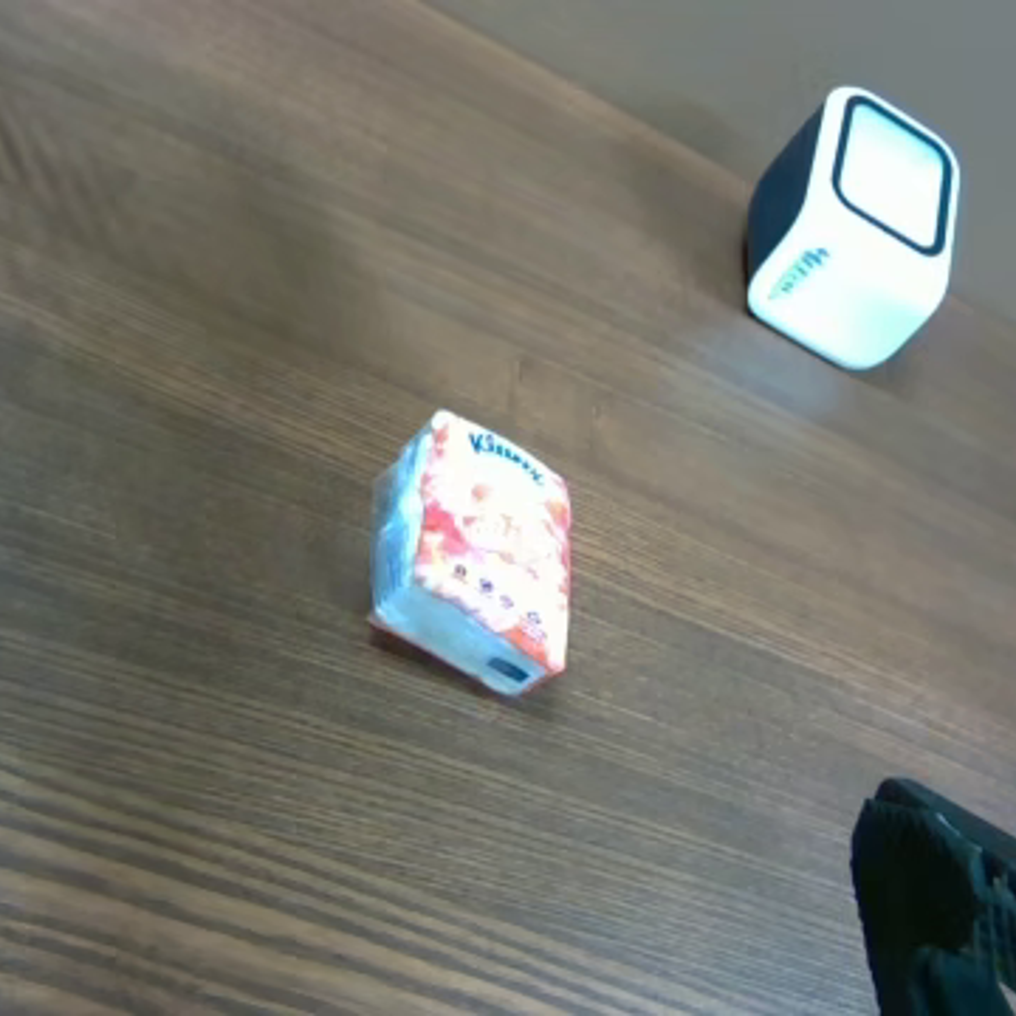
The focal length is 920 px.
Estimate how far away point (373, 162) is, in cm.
41.1
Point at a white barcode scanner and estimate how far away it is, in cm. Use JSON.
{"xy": [853, 201], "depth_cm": 44.9}
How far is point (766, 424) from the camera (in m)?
0.422
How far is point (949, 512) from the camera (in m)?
0.447
